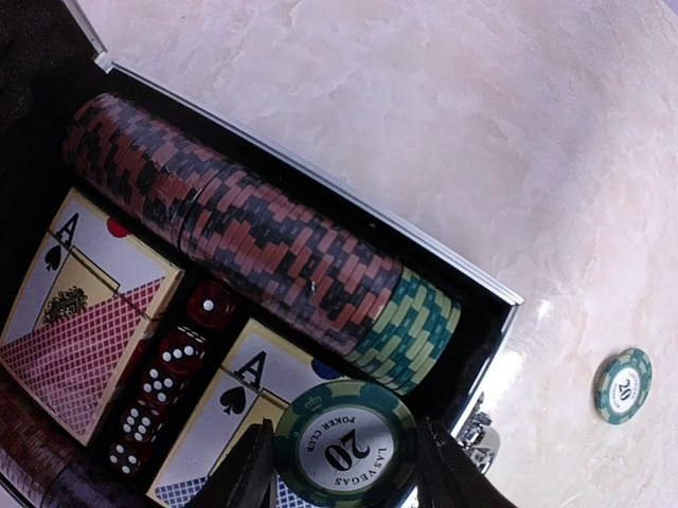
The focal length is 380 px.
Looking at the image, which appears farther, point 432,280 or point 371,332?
point 432,280

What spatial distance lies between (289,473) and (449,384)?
63mm

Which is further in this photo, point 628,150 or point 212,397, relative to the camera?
point 628,150

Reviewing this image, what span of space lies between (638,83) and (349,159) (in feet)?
0.757

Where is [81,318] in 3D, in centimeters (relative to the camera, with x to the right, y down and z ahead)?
(-10.3, 2.5, 12.3)

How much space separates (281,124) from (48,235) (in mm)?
117

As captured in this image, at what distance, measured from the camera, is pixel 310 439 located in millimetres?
90

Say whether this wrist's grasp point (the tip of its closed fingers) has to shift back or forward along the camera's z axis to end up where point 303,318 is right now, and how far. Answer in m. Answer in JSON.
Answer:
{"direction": "forward", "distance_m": 0.024}

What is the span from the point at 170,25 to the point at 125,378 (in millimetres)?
185

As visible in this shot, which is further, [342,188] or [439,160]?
[439,160]

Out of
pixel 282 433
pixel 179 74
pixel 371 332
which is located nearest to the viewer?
pixel 282 433

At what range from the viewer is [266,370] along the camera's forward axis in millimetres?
127

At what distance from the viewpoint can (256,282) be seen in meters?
0.117

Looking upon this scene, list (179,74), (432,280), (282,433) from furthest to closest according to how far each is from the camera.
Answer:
(179,74) > (432,280) > (282,433)

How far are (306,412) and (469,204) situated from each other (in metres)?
0.122

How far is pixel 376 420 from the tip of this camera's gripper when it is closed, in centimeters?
1.1

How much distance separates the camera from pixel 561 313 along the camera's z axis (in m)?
0.164

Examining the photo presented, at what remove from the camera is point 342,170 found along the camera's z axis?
6.50 inches

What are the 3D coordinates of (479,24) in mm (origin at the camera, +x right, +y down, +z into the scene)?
(83, -137, 184)

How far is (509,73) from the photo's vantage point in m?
0.180

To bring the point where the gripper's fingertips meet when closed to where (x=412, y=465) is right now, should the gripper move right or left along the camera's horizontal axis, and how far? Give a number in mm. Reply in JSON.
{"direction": "right", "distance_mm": 19}

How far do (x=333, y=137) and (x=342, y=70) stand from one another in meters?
0.039

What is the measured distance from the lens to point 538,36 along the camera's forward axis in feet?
0.614

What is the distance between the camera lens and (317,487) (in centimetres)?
8.8

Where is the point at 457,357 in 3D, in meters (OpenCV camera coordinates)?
(0.042, 0.037, 0.126)

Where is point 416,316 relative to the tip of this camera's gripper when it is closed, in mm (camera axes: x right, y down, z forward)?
(23, -31, 20)

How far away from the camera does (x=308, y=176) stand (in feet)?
0.426
